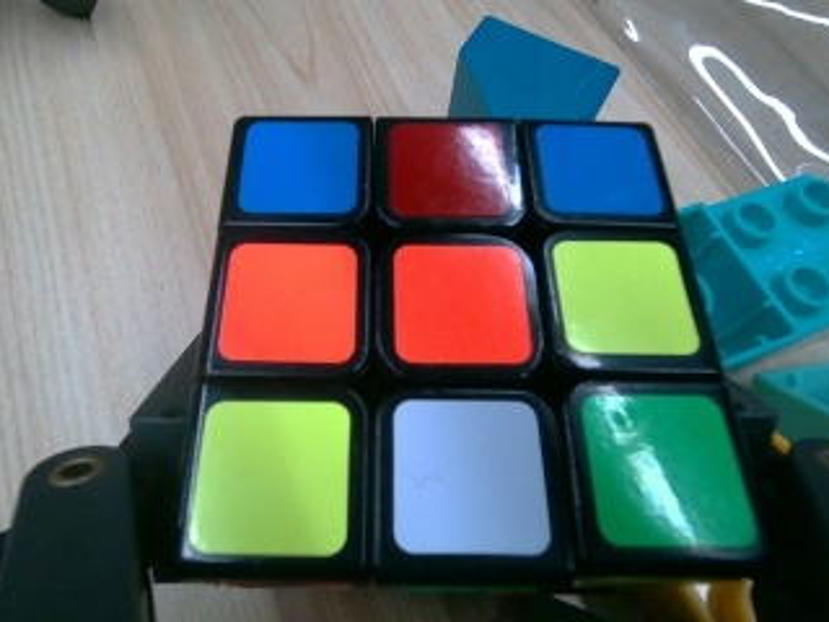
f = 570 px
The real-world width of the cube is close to 63 mm.
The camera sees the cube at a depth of 69 mm.
